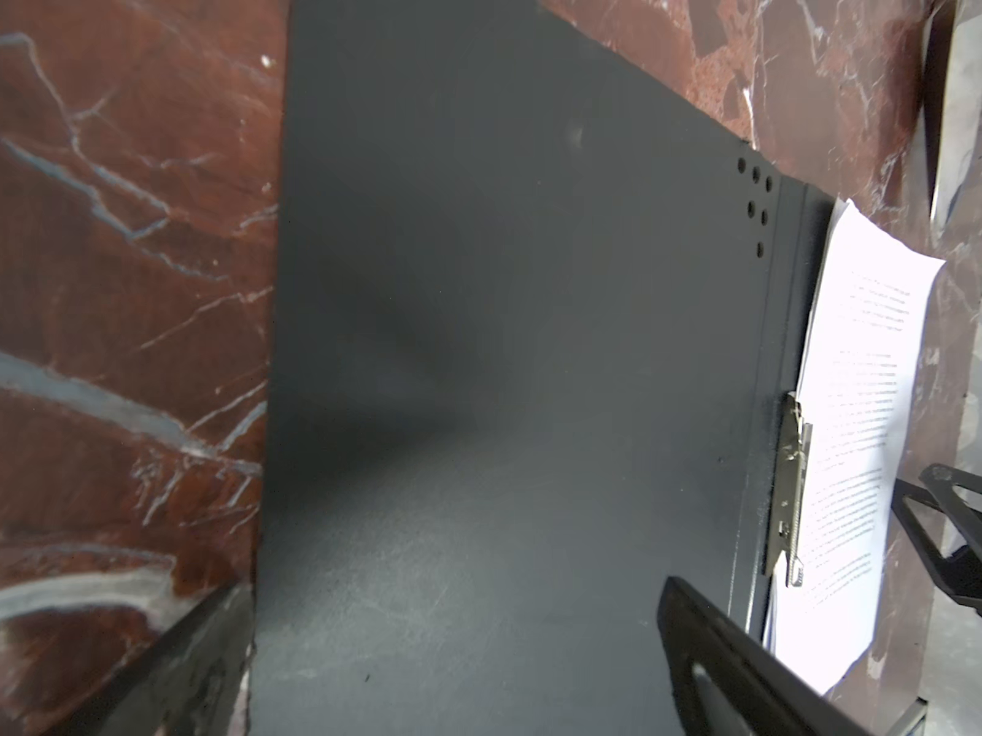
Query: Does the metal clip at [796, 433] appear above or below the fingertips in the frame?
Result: above
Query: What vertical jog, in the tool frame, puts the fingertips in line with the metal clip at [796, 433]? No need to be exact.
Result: 5 centimetres down
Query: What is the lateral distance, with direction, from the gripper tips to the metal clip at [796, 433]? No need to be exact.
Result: 19 centimetres to the right
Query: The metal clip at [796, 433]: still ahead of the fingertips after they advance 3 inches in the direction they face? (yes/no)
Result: yes
